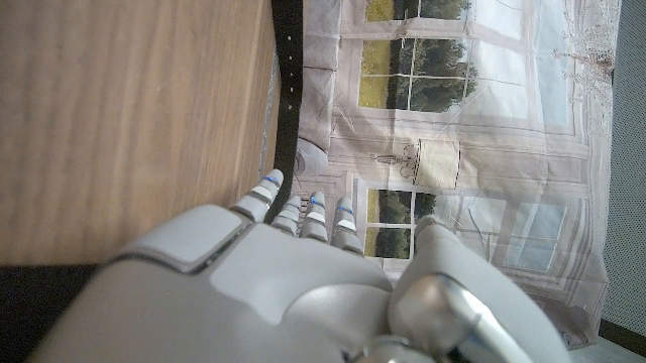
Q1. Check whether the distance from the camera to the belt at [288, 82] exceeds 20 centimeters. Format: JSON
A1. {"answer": true}

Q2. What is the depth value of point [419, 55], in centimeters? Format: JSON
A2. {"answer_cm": 54.5}

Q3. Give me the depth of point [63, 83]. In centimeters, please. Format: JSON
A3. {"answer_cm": 6.2}

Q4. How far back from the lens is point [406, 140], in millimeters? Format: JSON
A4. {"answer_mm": 565}

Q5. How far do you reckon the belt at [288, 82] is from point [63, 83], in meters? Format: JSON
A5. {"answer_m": 0.298}

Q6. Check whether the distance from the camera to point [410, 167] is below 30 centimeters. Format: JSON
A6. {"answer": false}

